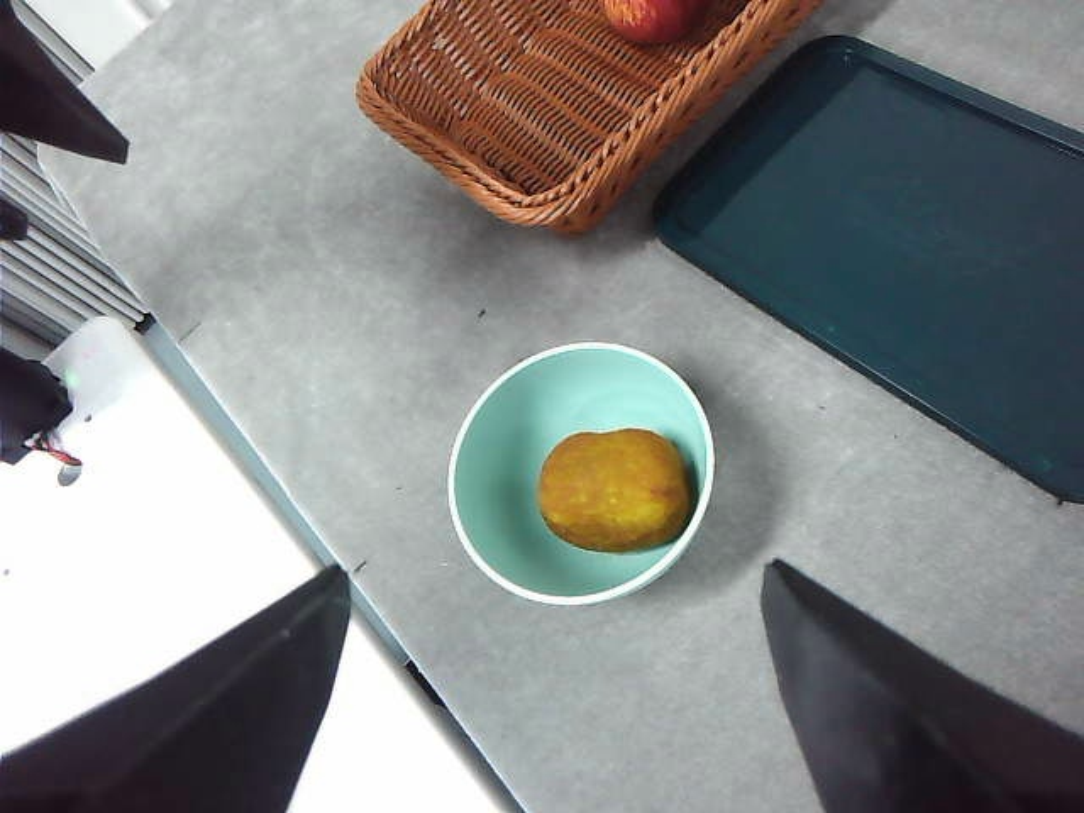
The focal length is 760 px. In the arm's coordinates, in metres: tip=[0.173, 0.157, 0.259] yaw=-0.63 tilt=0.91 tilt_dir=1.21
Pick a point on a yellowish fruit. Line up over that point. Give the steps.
Yellowish fruit: at (613, 488)
Spot straight below the gripper: (735, 730)
Offset right in the picture ≈ -0.037 m
Offset up in the picture ≈ 0.095 m
Picture right, in the arm's axes = (cos(yaw), sin(yaw)) = (cos(-0.63), sin(-0.63)) = (0.808, -0.589)
Picture up, in the arm's axes = (-sin(yaw), cos(yaw)) = (0.589, 0.808)
Move = offset right · picture right + offset up · picture up = -0.037 · (0.808, -0.589) + 0.095 · (0.589, 0.808) = (0.026, 0.099) m
Goal = tip + move = (0.173, 0.157) + (0.026, 0.099) = (0.199, 0.256) m
Length of the move = √(0.026² + 0.099²) = 0.102 m
Lined up before the move (within 0.02 m)? 0.102 ≥ 0.02, so no
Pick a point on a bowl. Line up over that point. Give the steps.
Bowl: at (505, 459)
Spot straight below the gripper: (735, 730)
Offset right in the picture ≈ -0.094 m
Offset up in the picture ≈ 0.121 m
Picture right, in the arm's axes = (cos(yaw), sin(yaw)) = (cos(-0.63), sin(-0.63)) = (0.808, -0.589)
Picture up, in the arm's axes = (-sin(yaw), cos(yaw)) = (0.589, 0.808)
Move = offset right · picture right + offset up · picture up = -0.094 · (0.808, -0.589) + 0.121 · (0.589, 0.808) = (-0.005, 0.153) m
Goal = tip + move = (0.173, 0.157) + (-0.005, 0.153) = (0.168, 0.310) m
Length of the move = √((-0.005)² + 0.153²) = 0.153 m
Lined up before the move (within 0.02 m)? 0.153 ≥ 0.02, so no
